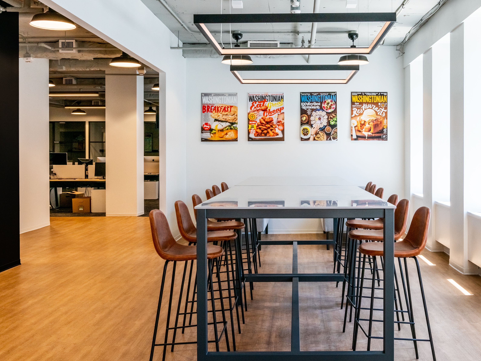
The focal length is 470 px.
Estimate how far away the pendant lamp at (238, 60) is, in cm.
557.0
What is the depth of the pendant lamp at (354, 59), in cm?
580.9
